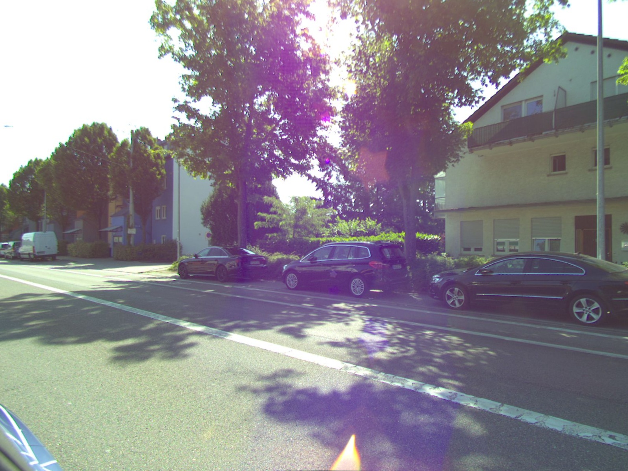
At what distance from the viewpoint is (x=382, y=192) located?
38.1 m

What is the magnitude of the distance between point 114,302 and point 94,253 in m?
33.2

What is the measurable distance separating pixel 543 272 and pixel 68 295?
11.9 metres

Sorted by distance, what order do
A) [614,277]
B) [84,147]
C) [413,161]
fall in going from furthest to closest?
[84,147] > [413,161] > [614,277]

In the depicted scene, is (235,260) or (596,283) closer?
(596,283)

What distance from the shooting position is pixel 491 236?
62.5 ft

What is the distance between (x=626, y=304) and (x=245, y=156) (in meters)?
15.6

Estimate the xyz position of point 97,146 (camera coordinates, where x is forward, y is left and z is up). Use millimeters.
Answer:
(39595, 21436, 8630)

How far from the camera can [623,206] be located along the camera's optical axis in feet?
48.9

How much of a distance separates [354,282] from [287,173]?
401 inches

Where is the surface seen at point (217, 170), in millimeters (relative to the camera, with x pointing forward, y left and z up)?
(20373, 4966, 3281)

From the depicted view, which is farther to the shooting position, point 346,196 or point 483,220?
point 346,196

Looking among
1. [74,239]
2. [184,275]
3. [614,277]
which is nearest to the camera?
[614,277]

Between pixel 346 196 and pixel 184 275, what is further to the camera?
pixel 346 196

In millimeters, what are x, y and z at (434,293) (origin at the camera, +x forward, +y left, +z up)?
(10014, -3126, -1456)

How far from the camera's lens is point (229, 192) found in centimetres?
2411

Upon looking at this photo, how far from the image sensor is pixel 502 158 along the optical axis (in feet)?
61.2

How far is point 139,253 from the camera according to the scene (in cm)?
3301

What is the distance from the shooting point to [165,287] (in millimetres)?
14171

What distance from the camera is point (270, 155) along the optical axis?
20523 mm

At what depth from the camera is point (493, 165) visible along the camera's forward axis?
747 inches

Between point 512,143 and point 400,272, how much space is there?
9.91 m

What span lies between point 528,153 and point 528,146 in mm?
405
